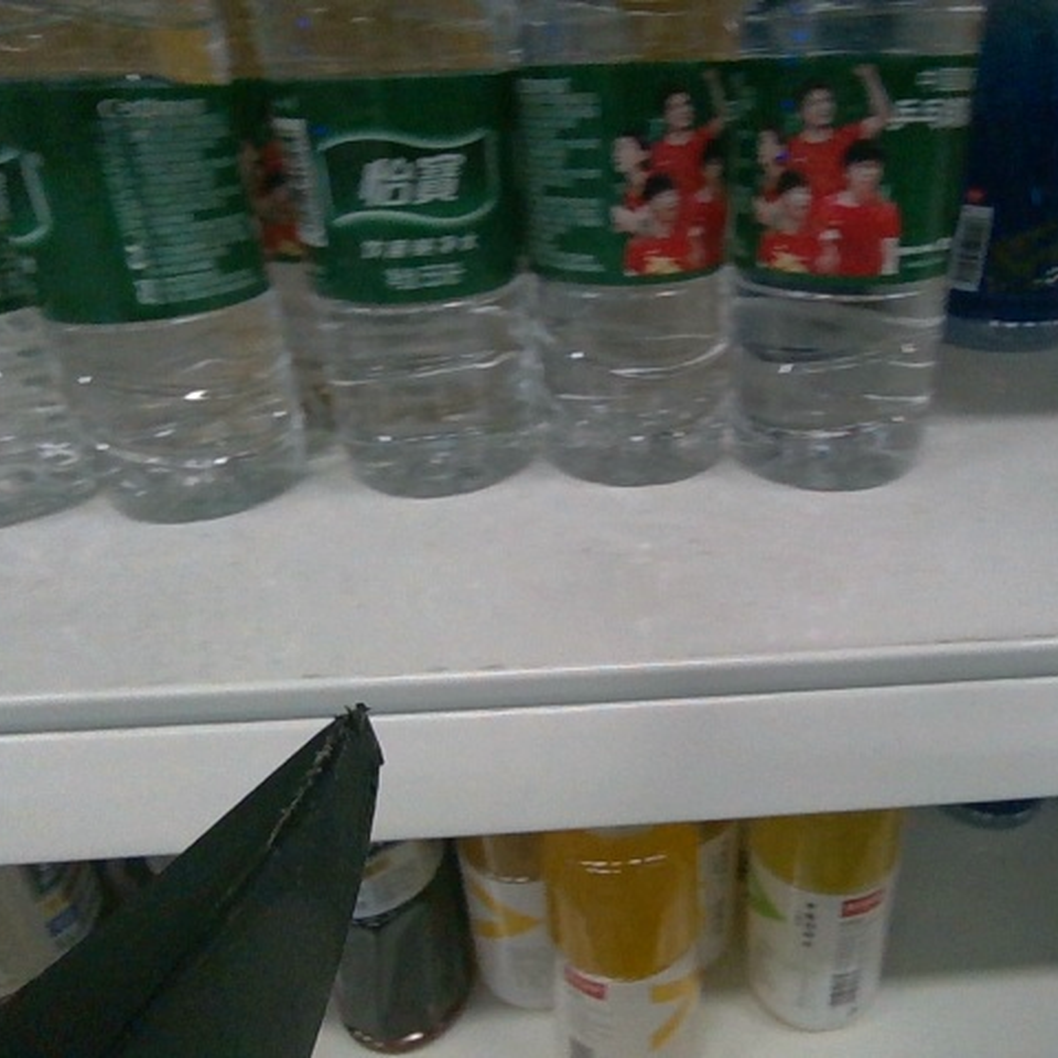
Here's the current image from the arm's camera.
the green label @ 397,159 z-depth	21.5cm
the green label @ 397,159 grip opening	5.5cm
